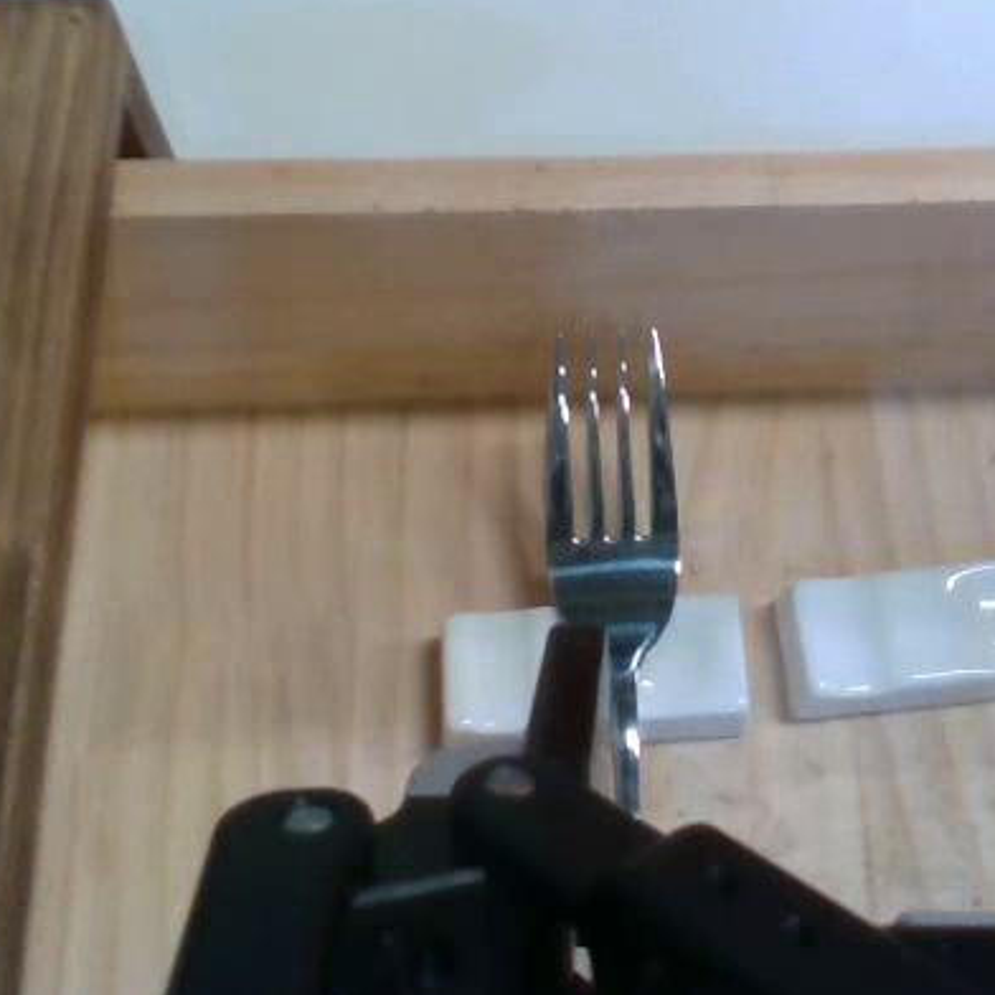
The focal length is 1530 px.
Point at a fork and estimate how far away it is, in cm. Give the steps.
Location: (615, 582)
Opposite edges: (553, 574), (680, 567)
Apparent size = sqrt((680 - 553)**2 + (574 - 567)**2) = 127 px
Actual size ~ 3.1 cm
Distance = focal length * actual size / apparent size = 1530 * 3.1 / 127 = 37.3 cm
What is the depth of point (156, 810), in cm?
36.9
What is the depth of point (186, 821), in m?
0.368
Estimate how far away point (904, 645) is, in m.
0.380
